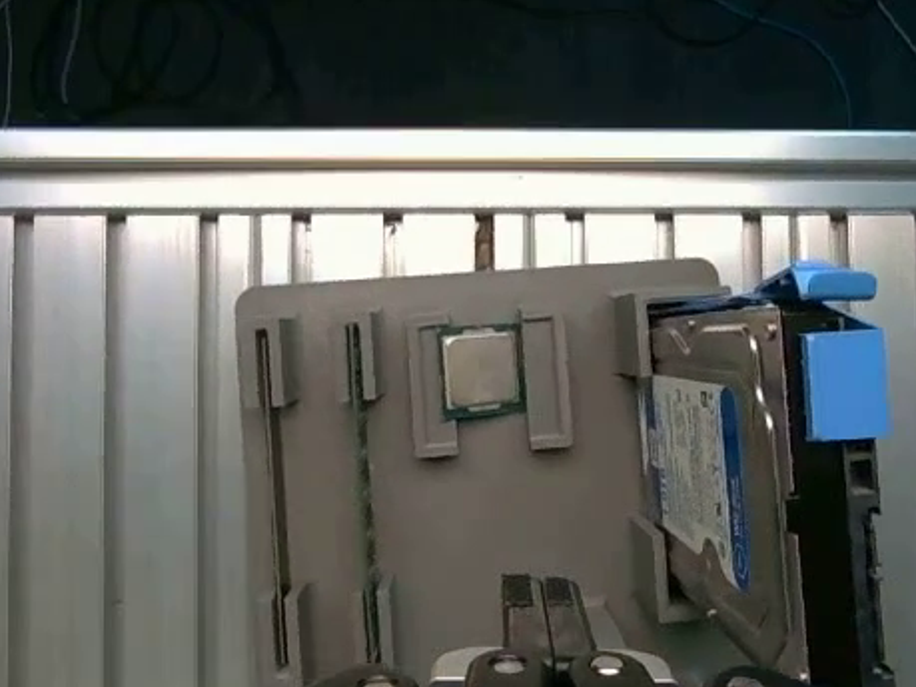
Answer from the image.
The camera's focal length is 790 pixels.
[request] Grasp planning: width of the processor chip @ (483, 384)? Answer in a sentence.
[reply] The width of the processor chip @ (483, 384) is 1.3 in.
[request] How far into the scene is the processor chip @ (483, 384), counting from the camera? Answer in a sentence.
[reply] Looking through the camera, the processor chip @ (483, 384) is about 12.8 in away.
